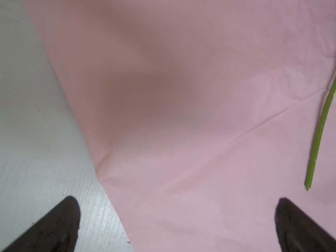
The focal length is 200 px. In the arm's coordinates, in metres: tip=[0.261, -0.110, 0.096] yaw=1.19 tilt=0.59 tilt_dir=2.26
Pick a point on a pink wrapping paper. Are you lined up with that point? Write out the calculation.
Pink wrapping paper: at (201, 43)
Going straight down, the gripper lands at: (145, 163)
Offset right in the image ~ 0.053 m
Offset up in the image ~ 0.105 m
Image right, in the arm's axes = (cos(yaw), sin(yaw)) = (cos(1.19), sin(1.19)) = (0.372, 0.928)
Image up, in the arm's axes = (-sin(yaw), cos(yaw)) = (-0.928, 0.372)
Move = offset right * image right + offset up * image up = 0.053 * (0.372, 0.928) + 0.105 * (-0.928, 0.372) = (-0.078, 0.088) m
Goal = tip + move = (0.261, -0.110) + (-0.078, 0.088) = (0.183, -0.022) m
Length of the move = sqrt((-0.078)**2 + 0.088**2) = 0.118 m
Lined up (within 0.02 m)? 0.118 >= 0.02, so no
